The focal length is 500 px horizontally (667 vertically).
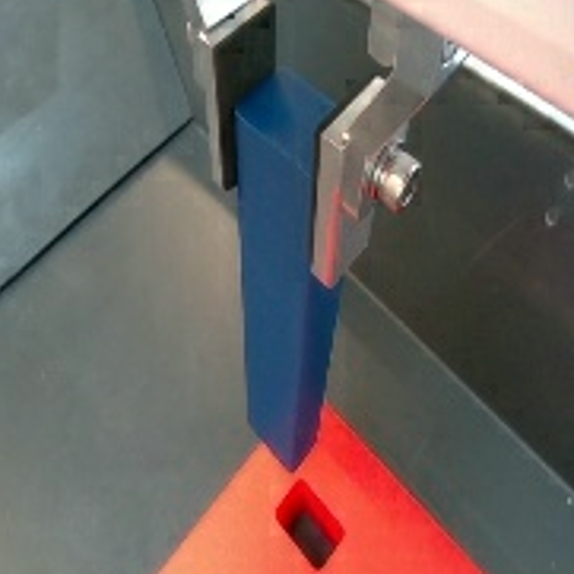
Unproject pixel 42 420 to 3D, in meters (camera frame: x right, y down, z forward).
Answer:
(-0.186, 0.076, 0.364)

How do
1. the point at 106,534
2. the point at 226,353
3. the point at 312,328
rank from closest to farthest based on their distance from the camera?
the point at 312,328 → the point at 106,534 → the point at 226,353

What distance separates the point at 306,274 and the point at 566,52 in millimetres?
91

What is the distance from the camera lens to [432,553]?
26.9 centimetres

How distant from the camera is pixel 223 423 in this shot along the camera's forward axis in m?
0.358

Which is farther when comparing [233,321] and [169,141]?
[169,141]

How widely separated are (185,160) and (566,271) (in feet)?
1.080

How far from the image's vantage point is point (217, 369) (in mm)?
377

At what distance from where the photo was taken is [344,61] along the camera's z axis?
1.162ft

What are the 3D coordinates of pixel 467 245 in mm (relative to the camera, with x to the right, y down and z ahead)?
(116, -20, 325)

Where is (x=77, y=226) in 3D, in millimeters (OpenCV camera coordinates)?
(-193, -42, 446)

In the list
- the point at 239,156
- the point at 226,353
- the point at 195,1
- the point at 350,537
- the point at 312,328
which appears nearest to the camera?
the point at 195,1

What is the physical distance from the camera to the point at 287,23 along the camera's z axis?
0.384m

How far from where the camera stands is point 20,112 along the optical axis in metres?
0.427

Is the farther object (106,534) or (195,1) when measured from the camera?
(106,534)

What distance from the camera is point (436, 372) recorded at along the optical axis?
370 mm

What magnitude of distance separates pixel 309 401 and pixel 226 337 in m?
0.193

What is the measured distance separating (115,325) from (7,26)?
0.223 metres

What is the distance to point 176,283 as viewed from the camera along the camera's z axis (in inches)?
16.26

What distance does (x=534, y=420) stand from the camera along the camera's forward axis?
333mm

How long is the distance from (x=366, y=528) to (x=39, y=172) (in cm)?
35.6

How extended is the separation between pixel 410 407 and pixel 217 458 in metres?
0.141

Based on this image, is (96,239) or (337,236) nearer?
(337,236)
